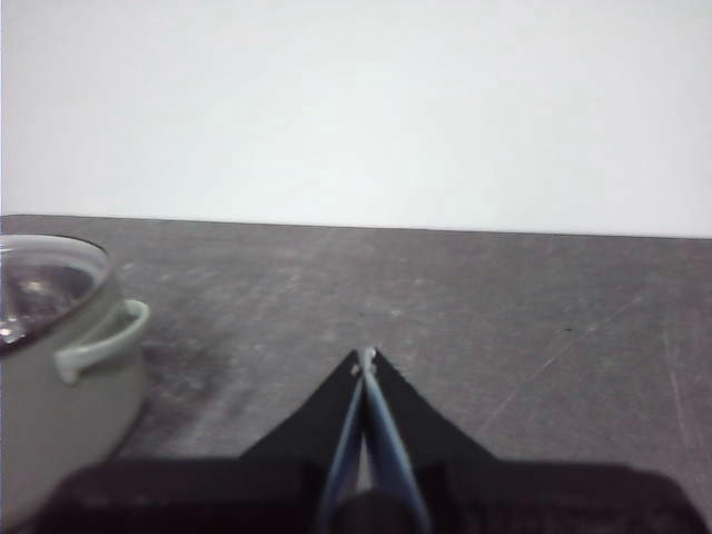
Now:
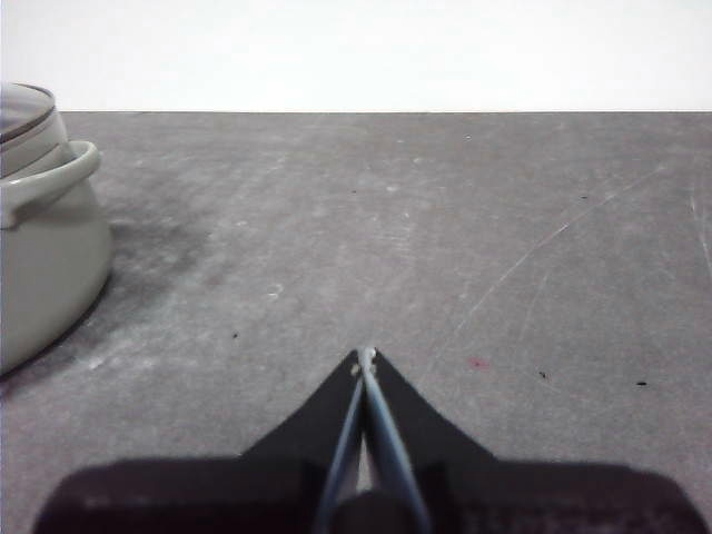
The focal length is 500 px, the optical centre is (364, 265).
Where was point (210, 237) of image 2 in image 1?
[231, 362]
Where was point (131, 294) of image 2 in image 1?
[160, 423]
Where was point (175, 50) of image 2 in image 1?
[202, 169]
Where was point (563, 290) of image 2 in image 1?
[548, 431]
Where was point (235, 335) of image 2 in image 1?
hidden
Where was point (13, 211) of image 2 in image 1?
[80, 372]
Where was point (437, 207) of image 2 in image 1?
[436, 335]
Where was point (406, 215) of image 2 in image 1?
[408, 342]
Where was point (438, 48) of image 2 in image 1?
[437, 176]
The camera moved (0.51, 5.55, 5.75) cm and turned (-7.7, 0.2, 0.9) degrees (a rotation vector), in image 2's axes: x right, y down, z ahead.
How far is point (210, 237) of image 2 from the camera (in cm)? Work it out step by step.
Same point in image 1: (231, 362)
Lens distortion: small
Without the rotation = (231, 362) rotated by (7.7, -0.2, -0.9) degrees = (232, 296)
Parallax in y = 296 - 237 = 59 px
Pixels from centre = 296 - 265 = 31 px
Depth = (focal length · move down - pixels from centre · move ahead) / parallax = (500 · 5.55 - 31 · 5.75) / 59 = (2775 - 178.25) / 59 = 2596.75 / 59 = 44.0 cm
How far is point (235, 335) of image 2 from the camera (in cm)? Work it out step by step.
Same point in image 1: hidden, so can't triangulate
Estimated depth ≈ 33.5 cm
